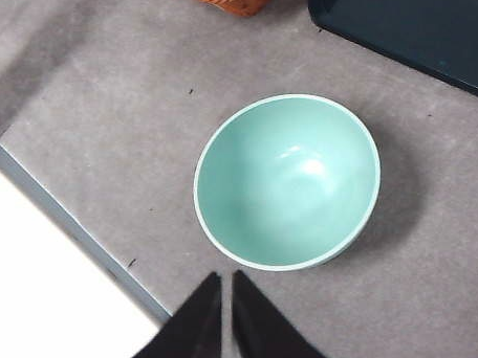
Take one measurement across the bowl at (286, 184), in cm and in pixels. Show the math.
Actual size ≈ 12.0 cm
Edges: (194, 182), (378, 182)
Size in the image = 378 − 194 = 184 px
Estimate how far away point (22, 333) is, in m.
0.386
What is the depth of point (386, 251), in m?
0.312
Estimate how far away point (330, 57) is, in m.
0.383
